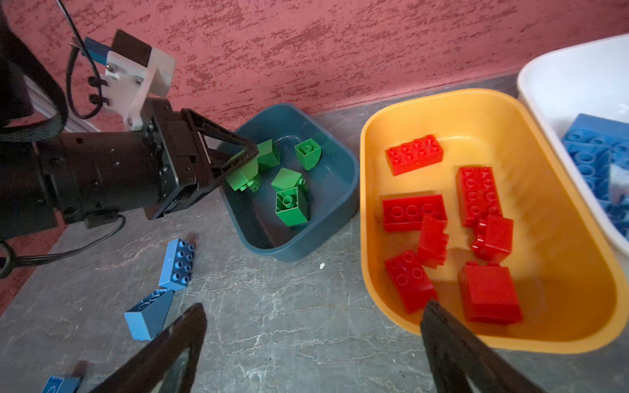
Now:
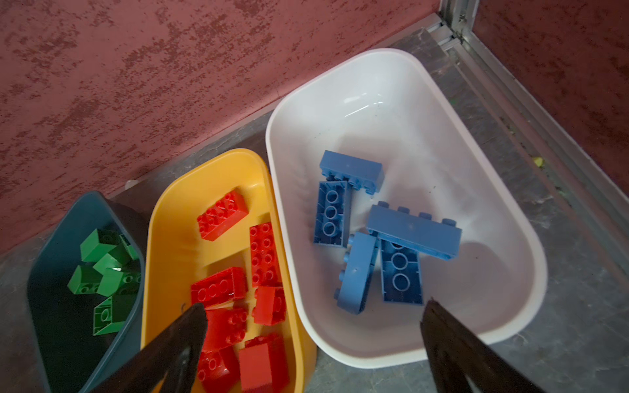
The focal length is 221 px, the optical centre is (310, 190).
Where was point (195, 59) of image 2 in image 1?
[434, 12]
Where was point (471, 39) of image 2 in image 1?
out of view
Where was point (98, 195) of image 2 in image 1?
[292, 106]
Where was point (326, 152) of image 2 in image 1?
[582, 115]
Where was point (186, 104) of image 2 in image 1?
[389, 56]
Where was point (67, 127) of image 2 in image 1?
[289, 45]
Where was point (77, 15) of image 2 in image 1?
out of view
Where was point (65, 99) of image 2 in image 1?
[310, 17]
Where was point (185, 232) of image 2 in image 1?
[374, 157]
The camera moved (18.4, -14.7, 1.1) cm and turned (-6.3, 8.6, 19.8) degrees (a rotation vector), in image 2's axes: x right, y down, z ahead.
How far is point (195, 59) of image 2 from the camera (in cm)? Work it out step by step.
Same point in image 1: (434, 12)
Lens distortion: small, but non-square pixels can throw off triangulation
Estimated depth ≈ 28.8 cm
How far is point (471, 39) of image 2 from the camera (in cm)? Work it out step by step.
Same point in image 1: out of view, so can't triangulate
Estimated depth ≈ 31.8 cm
